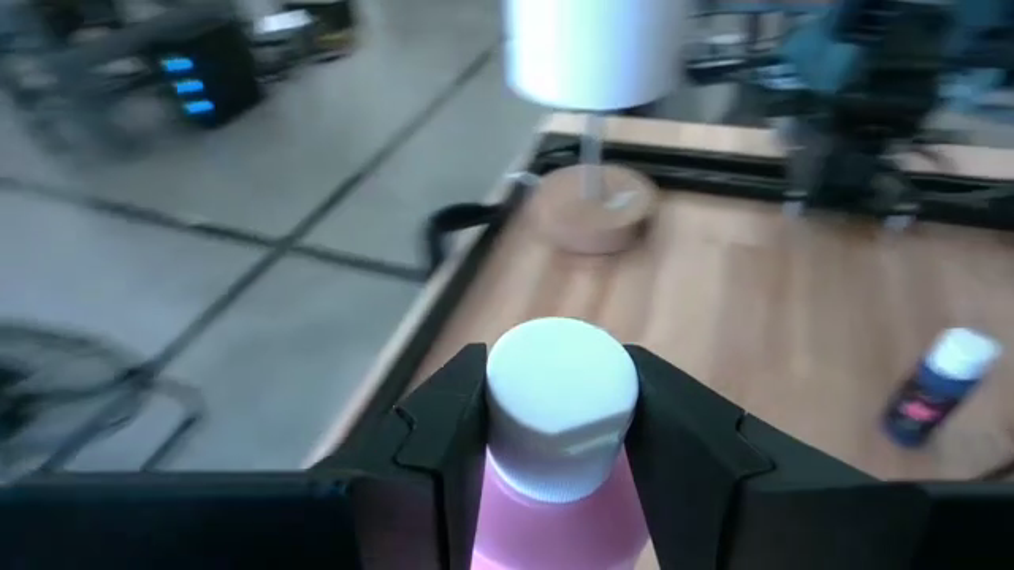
Q1. If pixel rows were numbered from the bottom of the photo upward, which of the pink bottle located at (561, 516) or the white cap located at (561, 372) would sit on a lower-numbered row? Answer in JSON.
A1. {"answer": "the pink bottle"}

Q2. With y measured upward from the image's bottom edge, is the y of the pink bottle located at (561, 516) greater than the y of the white cap located at (561, 372)? Answer in JSON.
A2. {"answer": "no"}

